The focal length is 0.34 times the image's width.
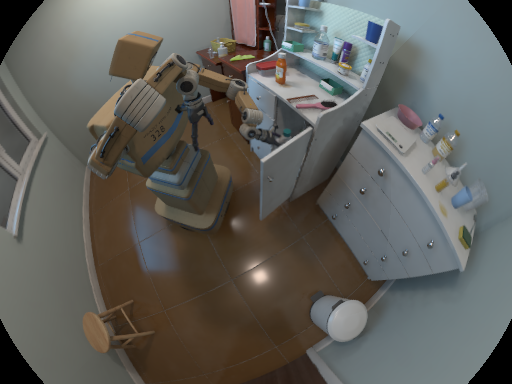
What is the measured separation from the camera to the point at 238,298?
102.3cm

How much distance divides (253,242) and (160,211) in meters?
0.715

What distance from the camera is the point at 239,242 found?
120.8 cm

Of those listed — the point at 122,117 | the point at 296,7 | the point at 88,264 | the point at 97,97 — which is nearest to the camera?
the point at 122,117

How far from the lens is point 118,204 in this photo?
4.439ft

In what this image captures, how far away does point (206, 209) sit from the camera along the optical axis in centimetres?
111.6

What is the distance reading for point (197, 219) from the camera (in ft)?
3.554

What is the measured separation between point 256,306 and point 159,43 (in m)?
1.445

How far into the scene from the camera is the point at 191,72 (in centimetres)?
40.2

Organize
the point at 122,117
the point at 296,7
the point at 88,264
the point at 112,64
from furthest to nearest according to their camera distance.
the point at 88,264
the point at 296,7
the point at 112,64
the point at 122,117

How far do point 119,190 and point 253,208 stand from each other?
1.440 m

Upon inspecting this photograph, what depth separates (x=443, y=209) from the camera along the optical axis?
388mm

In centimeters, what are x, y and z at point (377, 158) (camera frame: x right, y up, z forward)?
(51.9, 14.3, 59.9)

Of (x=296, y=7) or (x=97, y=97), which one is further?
(x=97, y=97)

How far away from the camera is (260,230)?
1.247m

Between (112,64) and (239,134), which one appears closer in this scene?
(112,64)

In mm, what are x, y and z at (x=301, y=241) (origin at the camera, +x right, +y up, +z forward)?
(335, -364, 1201)

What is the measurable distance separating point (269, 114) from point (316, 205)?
2.609 ft

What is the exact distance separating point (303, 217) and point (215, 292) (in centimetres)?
85.9

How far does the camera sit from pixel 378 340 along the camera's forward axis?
19.28 inches

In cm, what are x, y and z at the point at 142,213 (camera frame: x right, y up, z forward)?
(-102.3, -19.4, 131.2)

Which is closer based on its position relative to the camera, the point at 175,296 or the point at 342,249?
the point at 175,296

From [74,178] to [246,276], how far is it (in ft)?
7.184
